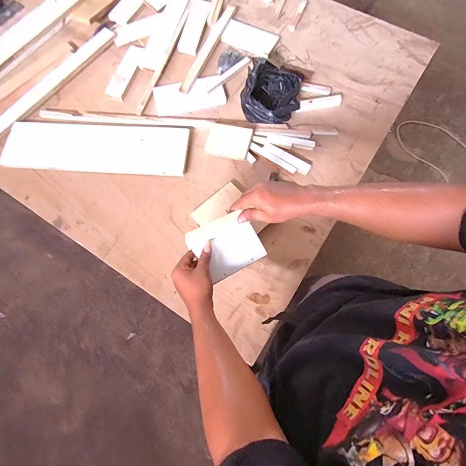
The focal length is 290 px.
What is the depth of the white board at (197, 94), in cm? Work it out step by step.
Edges: (154, 104), (224, 90)
Actual size ~ 22.4 cm
Apparent size = sqrt((224 - 154)**2 + (104 - 90)**2) = 71 px
Distance from the camera = focal length * actual size / apparent size = 290 * 22.4 / 71 = 91.5 cm
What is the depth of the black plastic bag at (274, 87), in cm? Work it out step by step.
Edges: (264, 58), (264, 123)
Actual size ~ 19.5 cm
Apparent size = 123 - 58 = 65 px
Distance from the camera = focal length * actual size / apparent size = 290 * 19.5 / 65 = 87.0 cm
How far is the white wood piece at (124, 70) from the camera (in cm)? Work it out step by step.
Edges: (138, 46), (111, 98)
Actual size ~ 19.3 cm
Apparent size = sqrt((138 - 111)**2 + (98 - 46)**2) = 59 px
Distance from the camera = focal length * actual size / apparent size = 290 * 19.3 / 59 = 94.9 cm
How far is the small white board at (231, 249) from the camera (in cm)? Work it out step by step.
Edges: (194, 255), (251, 224)
Actual size ~ 13.9 cm
Apparent size = sqrt((251 - 194)**2 + (255 - 224)**2) = 65 px
Distance from the camera = focal length * actual size / apparent size = 290 * 13.9 / 65 = 62.0 cm
